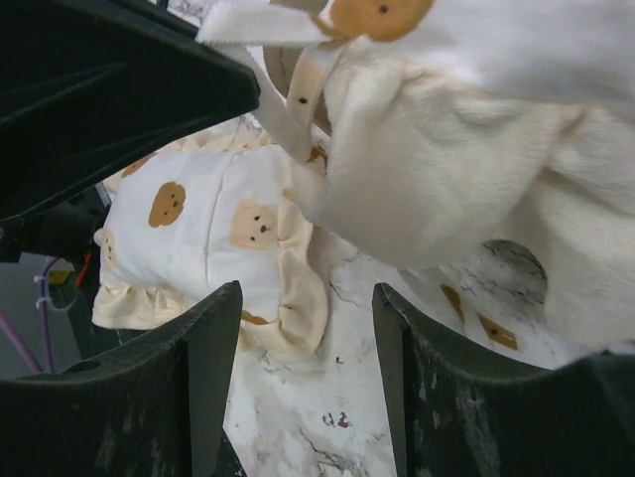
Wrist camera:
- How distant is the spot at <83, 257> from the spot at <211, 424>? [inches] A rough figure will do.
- 16 inches
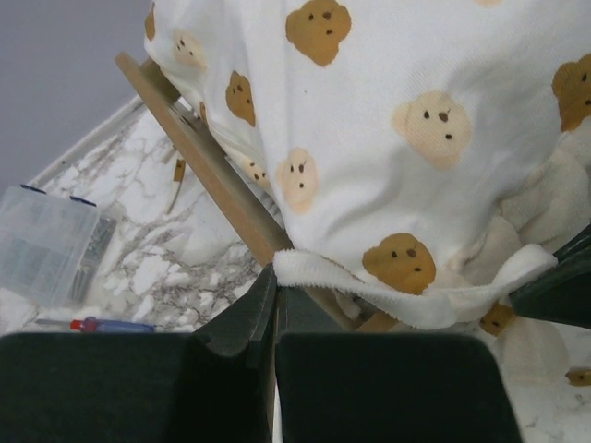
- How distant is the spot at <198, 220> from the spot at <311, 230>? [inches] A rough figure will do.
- 11 inches
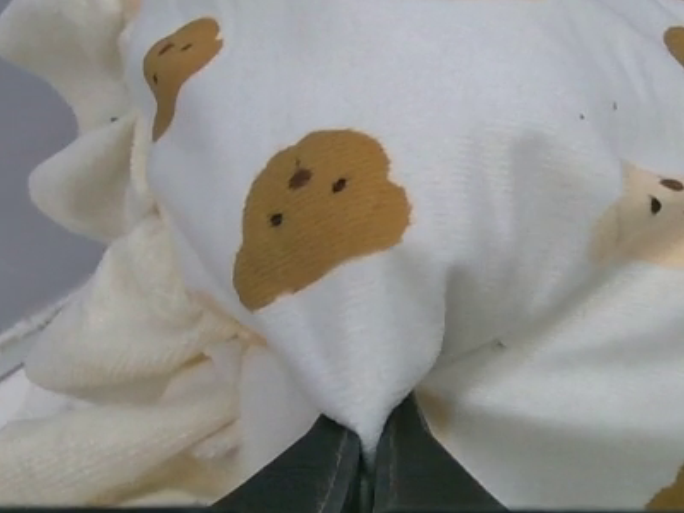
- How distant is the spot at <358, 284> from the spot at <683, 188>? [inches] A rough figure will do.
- 3 inches
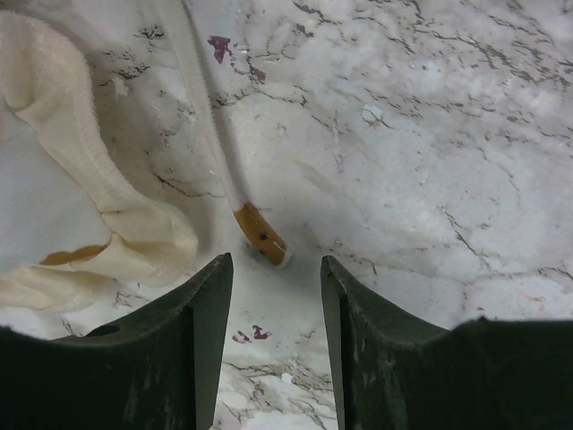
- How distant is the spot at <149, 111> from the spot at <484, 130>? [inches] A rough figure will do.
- 5 inches
